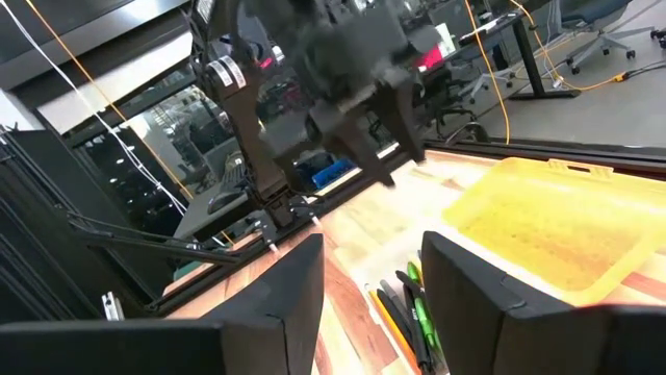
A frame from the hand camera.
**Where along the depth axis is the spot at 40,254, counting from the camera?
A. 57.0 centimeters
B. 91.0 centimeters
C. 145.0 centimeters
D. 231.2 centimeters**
D

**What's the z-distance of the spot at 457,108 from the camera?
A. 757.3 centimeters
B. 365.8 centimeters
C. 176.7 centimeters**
B

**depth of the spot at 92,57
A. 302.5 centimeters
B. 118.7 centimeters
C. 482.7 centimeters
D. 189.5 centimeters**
A

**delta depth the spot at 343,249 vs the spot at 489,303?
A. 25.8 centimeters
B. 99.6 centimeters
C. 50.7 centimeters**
C

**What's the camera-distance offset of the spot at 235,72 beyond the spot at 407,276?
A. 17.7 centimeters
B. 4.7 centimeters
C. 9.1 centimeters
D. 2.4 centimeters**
C

